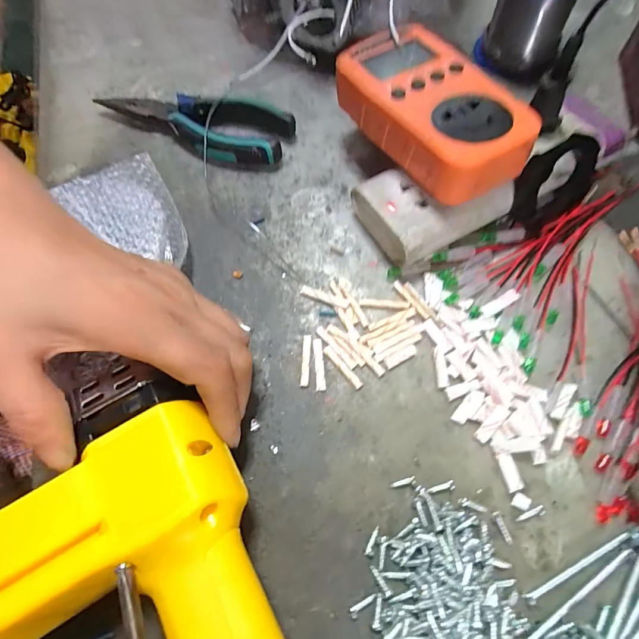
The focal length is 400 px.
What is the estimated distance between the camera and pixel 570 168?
9.73 inches

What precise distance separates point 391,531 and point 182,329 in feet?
0.45

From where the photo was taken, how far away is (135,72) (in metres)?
0.34

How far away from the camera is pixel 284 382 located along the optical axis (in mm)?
226

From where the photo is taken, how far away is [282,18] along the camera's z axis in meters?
0.34

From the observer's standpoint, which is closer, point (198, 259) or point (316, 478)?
point (316, 478)

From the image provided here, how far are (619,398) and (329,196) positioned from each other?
209 mm

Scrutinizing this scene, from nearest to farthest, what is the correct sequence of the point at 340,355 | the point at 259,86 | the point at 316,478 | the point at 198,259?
1. the point at 316,478
2. the point at 340,355
3. the point at 198,259
4. the point at 259,86

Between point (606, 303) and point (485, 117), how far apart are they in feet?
0.43

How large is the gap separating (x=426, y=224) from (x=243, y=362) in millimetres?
130

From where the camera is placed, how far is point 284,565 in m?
0.19

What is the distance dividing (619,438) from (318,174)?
0.792ft

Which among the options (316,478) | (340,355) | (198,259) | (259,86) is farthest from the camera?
(259,86)

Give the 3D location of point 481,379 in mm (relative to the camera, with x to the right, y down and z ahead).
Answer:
(88, 33, 216)

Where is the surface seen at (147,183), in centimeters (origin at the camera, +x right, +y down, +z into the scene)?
(-11.6, -9.2, 26.7)

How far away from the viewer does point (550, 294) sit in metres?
0.24

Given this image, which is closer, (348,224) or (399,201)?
(399,201)

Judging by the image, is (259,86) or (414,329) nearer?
(414,329)

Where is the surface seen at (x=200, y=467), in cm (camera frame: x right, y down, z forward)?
(-4.8, 6.0, 16.2)

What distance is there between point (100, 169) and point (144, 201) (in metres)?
0.06

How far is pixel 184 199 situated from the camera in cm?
28.7

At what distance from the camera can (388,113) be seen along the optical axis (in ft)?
0.75

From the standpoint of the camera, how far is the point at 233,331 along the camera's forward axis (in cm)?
19.9
